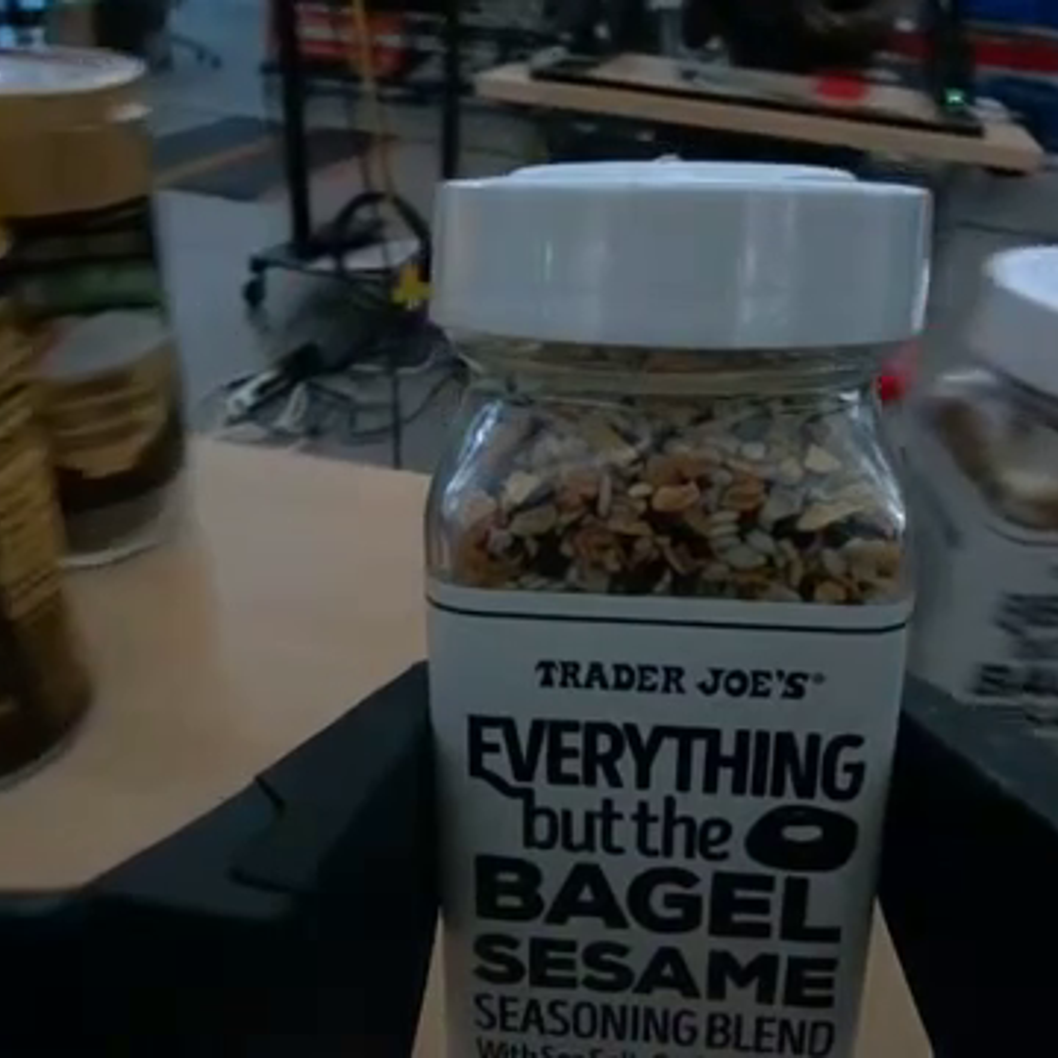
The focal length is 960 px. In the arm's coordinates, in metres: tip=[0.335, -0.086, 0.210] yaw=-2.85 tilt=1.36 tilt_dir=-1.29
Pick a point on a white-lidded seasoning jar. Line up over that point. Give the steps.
White-lidded seasoning jar: at (671, 592)
Where the gripper would land: (609, 1046)
Error right in the picture ≈ -0.003 m
Error up in the picture ≈ -0.021 m, ignoring height (the point only appears above the landing spot because of the viewpoint)
Picture right, in the arm's axes = (cos(yaw), sin(yaw)) = (cos(-2.85), sin(-2.85)) = (-0.958, -0.287)
Picture up, in the arm's axes = (-sin(yaw), cos(yaw)) = (0.287, -0.958)
Move = error right * picture right + error up * picture up = -0.003 * (-0.958, -0.287) + (-0.021) * (0.287, -0.958) = (-0.003, 0.021) m
Goal = tip + move = (0.335, -0.086) + (-0.003, 0.021) = (0.332, -0.065) m
Length of the move = sqrt((-0.003)^2 + 0.021^2) = 0.021 m
Lined up to begin with (within 0.02 m)? 0.021 >= 0.02, so no
